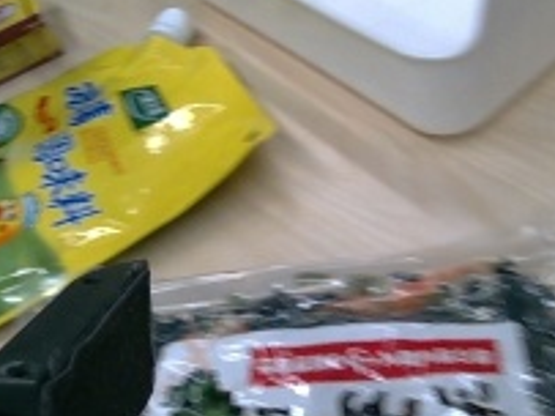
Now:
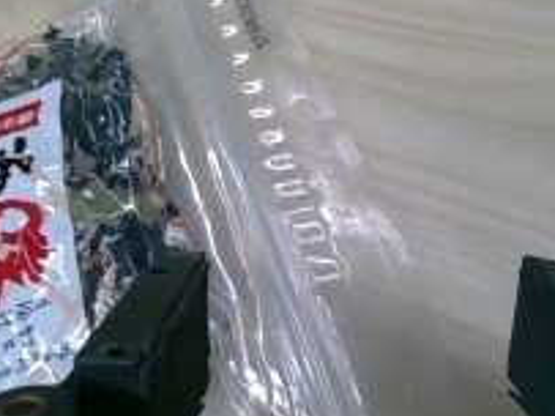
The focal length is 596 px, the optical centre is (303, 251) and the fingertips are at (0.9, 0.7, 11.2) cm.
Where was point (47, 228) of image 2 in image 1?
out of view
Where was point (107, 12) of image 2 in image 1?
out of view
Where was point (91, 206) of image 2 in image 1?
out of view
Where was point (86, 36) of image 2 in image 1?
[548, 287]
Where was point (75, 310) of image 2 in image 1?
out of view
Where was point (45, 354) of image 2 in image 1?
out of view
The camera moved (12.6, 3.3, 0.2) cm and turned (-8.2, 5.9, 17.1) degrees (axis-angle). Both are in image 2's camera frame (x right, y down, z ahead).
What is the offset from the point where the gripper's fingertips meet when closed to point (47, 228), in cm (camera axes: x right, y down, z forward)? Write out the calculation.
Same point in image 1: out of view, so can't triangulate
Depth ≈ 16.5 cm
Right of the camera = (x - centre x) × depth / focal length = (47 - 303) × 16.5 / 596 = -7.1 cm
Down from the camera = (y - centre y) × depth / focal length = (228 - 251) × 16.5 / 596 = -0.6 cm
Offset = (right, down, depth) - fingertips = (-7.1, -0.6, 16.5) - (0.9, 0.7, 11.2) = (-8.0, -1.3, 5.3) cm
Is that point where the fingertips would close? no
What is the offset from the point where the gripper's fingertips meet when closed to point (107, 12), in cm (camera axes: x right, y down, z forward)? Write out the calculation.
Same point in image 1: out of view, so can't triangulate
Depth ≈ 21.2 cm
Right of the camera = (x - centre x) × depth / focal length = (107 - 303) × 21.2 / 596 = -7.0 cm
Down from the camera = (y - centre y) × depth / focal length = (12 - 251) × 21.2 / 596 = -8.5 cm
Offset = (right, down, depth) - fingertips = (-7.0, -8.5, 21.2) - (0.9, 0.7, 11.2) = (-7.9, -9.2, 10.0) cm
Is that point where the fingertips would close? no
